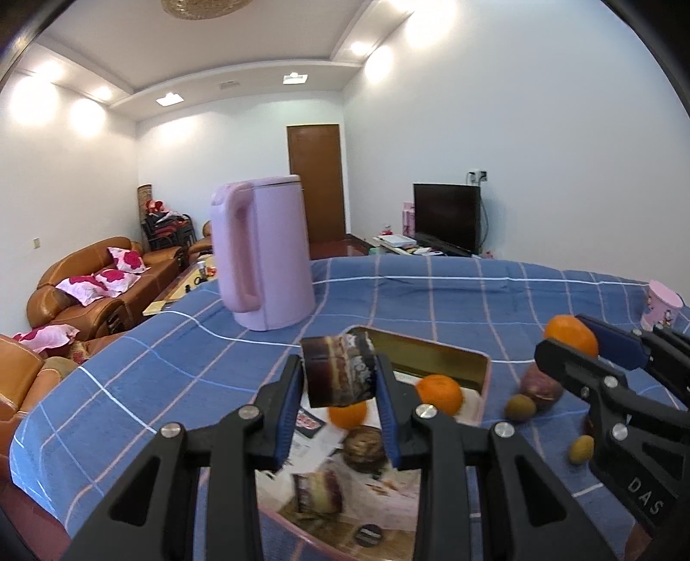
Input: Before I do anything, I need to know how wide the brown striped wrapped packet is. In centimeters, please. Digits only.
Output: 2.8
Input: Which object has the greater depth, the shallow gold-rimmed tin tray or the pink kettle?
Output: pink kettle
Input: Please estimate how far the brown striped wrapped packet located at [337, 370] lies from the pink kettle located at [263, 253]. In centimeters, please. Digits only.
Output: 26.2
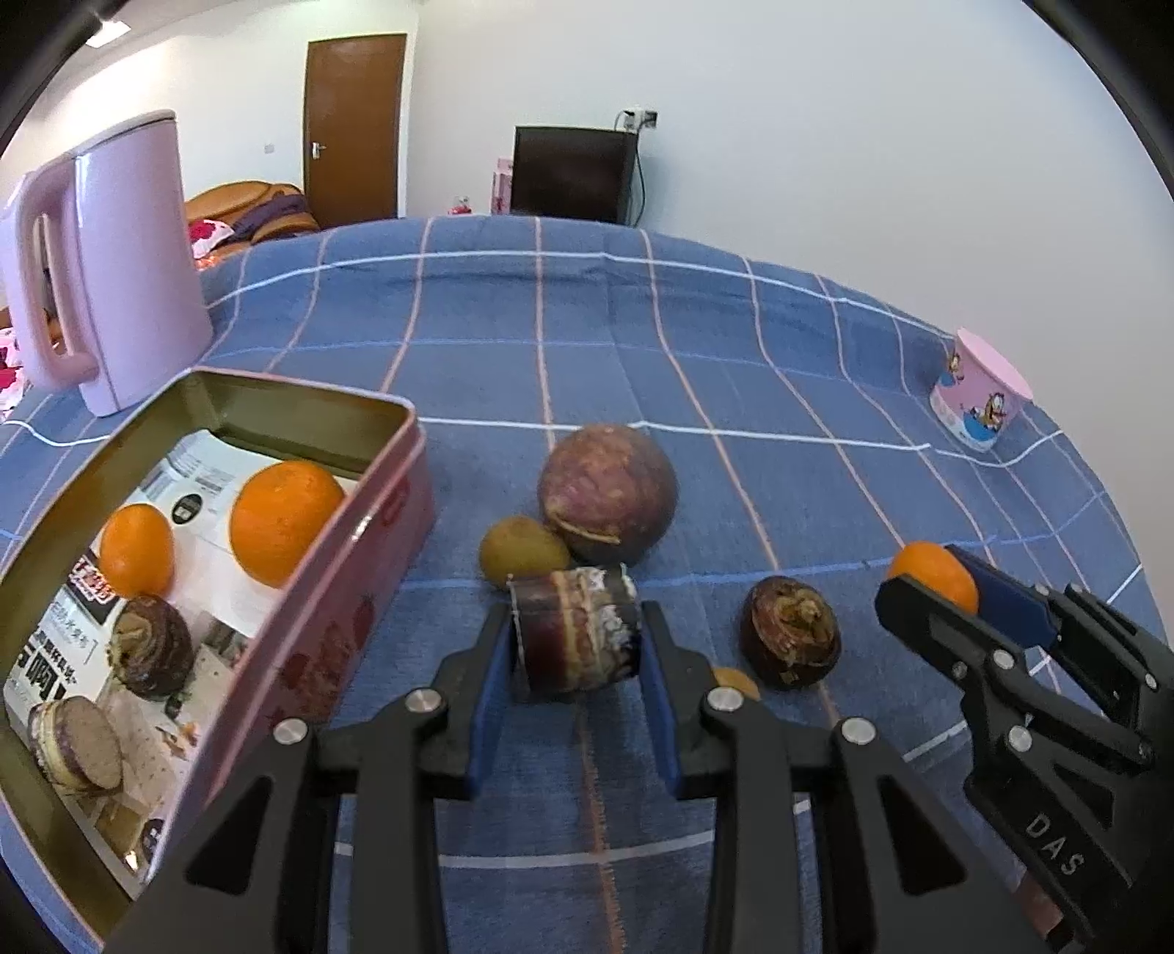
Input: Before I do anything, I need to know how wide the cane chunk is. In centimeters, please. Digits only.
Output: 3.0
Input: Which object has the greater depth, the cane chunk or the blue cloth?
Output: blue cloth
Input: Please estimate how far the cane chunk located at [574, 632] lies from the tin located at [411, 470]. In centimeters, please. Digits only.
Output: 7.4
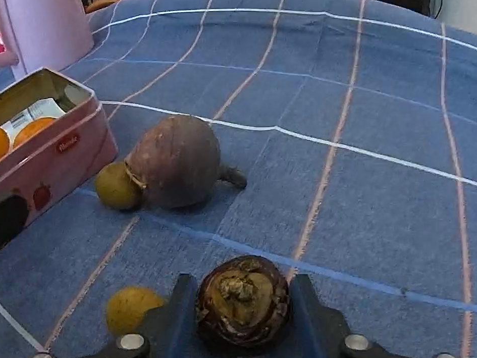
Input: Before I do anything, I need to know how wide the large purple fruit located at [182, 168] is. In centimeters, please. Digits only.
Output: 4.4
Input: Which object has the greater depth, the tall pink kettle or the dark brown fruit located at [245, 311]?
Output: tall pink kettle
Input: Please estimate how far the dark brown fruit located at [245, 311] lies from the large purple fruit located at [182, 168]. In centimeters, please. Digits only.
Output: 7.0
